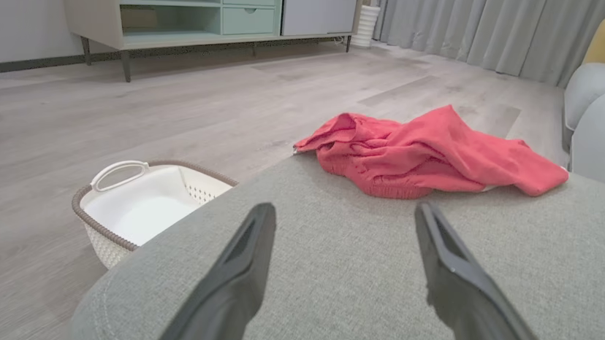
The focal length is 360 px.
1. From where the camera is, is the spot at pixel column 106, row 87 the more distant one compared to the spot at pixel column 522, row 41? Answer in JSON.
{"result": false}
2. How far back from the lens is the spot at pixel column 134, row 54? In centimetres, please. No need to be exact. Answer in JSON.
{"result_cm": 204}
3. Who's farther from the camera here, the spot at pixel column 85, row 271 or the spot at pixel column 470, row 165? Answer in JSON.
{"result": "spot at pixel column 85, row 271"}
4. Is the spot at pixel column 574, row 288 farther from the camera than the spot at pixel column 245, row 265, or is it the other way around? Answer in JSON.
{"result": "spot at pixel column 574, row 288"}
5. From the spot at pixel column 470, row 165, how far is the spot at pixel column 245, row 265? In centimetres, please. No need to be exact. Answer in JSON.
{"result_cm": 29}
